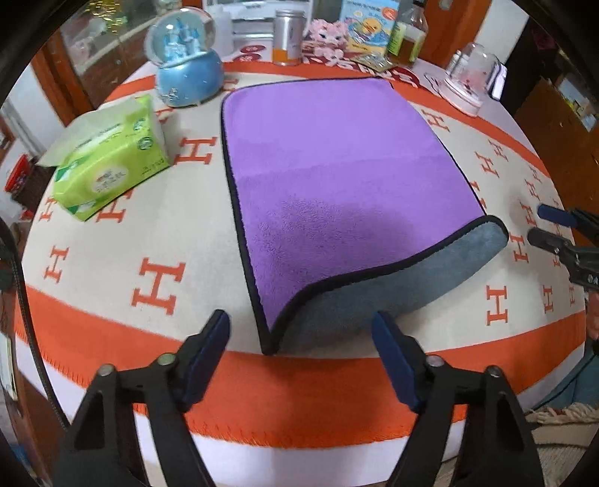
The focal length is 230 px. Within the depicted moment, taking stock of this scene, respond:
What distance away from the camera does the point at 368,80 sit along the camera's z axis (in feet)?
0.964

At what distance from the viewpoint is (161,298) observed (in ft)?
0.541

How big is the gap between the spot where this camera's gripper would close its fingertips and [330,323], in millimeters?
30

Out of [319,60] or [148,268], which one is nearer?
[148,268]

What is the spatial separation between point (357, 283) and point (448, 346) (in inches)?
4.56

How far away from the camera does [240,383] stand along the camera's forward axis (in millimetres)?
149

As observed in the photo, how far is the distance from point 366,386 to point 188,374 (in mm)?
142

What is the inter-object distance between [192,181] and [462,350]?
0.314 metres

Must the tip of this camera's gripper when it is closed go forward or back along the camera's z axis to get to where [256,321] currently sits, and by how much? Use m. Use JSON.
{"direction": "forward", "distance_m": 0.035}

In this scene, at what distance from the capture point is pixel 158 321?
15.8cm

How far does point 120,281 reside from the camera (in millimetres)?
165

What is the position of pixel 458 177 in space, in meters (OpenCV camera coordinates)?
(0.210, -0.099, 0.237)

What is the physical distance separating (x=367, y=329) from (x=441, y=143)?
0.938 feet

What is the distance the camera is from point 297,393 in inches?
5.89

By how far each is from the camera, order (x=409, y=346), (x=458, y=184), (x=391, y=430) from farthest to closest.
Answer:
(x=458, y=184) → (x=391, y=430) → (x=409, y=346)

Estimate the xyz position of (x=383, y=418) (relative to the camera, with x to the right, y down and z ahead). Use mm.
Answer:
(70, 135, 144)

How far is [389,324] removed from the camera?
9.4 cm

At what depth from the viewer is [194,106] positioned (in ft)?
0.827

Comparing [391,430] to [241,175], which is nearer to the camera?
[391,430]

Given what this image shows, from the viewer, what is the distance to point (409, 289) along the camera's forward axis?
16.6 centimetres

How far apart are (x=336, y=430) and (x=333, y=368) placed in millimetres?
55

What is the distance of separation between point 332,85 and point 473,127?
11.81 inches

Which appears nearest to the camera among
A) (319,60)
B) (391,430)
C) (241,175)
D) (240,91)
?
(391,430)

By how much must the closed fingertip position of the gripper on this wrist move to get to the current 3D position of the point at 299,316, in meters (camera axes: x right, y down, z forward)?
(0.001, 0.005, 0.013)

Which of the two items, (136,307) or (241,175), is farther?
(241,175)

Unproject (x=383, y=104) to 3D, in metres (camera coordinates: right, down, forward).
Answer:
(0.126, -0.220, 0.272)

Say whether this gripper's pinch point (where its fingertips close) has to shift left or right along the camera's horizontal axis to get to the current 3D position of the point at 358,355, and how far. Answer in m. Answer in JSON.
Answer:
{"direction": "right", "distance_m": 0.048}
